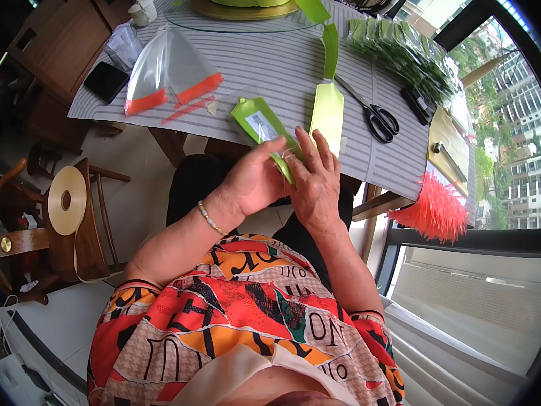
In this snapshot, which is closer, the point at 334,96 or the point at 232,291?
the point at 232,291

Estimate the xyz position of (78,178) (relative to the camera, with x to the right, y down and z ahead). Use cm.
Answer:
(-76.8, -10.1, 55.8)

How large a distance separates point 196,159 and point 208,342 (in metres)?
0.475

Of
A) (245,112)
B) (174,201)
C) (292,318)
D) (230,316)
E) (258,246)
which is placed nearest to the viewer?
(230,316)

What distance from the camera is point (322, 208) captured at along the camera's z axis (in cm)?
28.6

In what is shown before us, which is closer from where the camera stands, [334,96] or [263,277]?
[263,277]

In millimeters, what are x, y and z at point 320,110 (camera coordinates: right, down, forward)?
(93, -167, 343)

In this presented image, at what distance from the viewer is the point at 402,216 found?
43.8cm

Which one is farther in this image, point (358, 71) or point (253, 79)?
point (358, 71)

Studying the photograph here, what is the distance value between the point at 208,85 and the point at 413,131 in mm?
472

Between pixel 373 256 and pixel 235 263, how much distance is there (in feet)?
3.408

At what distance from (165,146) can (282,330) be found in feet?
2.802

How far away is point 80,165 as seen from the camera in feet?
1.908

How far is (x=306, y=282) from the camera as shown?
324mm

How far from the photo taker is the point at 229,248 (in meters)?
0.379

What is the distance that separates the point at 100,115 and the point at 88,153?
116.1cm

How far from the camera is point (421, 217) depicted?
38.3 cm

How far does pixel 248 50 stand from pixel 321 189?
13.78 inches

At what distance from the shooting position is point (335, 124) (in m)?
0.354

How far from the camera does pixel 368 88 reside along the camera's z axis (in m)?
0.388

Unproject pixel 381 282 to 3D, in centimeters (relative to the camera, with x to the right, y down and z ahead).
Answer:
(68.6, 48.4, 106.9)

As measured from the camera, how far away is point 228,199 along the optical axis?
0.279 meters

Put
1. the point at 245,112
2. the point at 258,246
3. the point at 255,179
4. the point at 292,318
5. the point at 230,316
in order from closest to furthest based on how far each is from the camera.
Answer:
the point at 230,316, the point at 292,318, the point at 255,179, the point at 245,112, the point at 258,246
